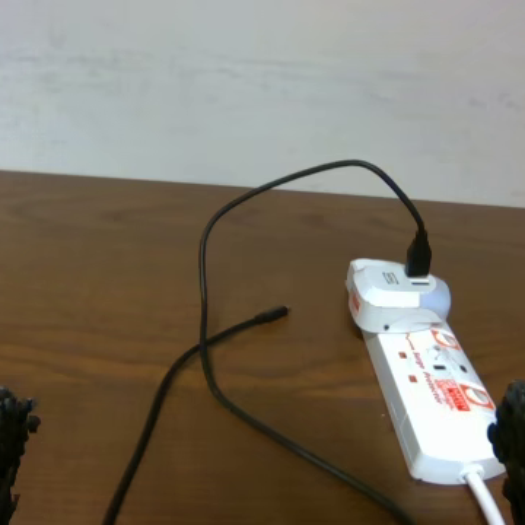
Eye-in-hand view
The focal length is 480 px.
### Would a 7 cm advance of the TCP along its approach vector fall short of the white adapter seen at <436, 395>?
Yes

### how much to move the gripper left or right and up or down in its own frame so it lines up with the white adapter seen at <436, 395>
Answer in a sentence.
Move the gripper 11.6 cm to the right and 12.8 cm down.

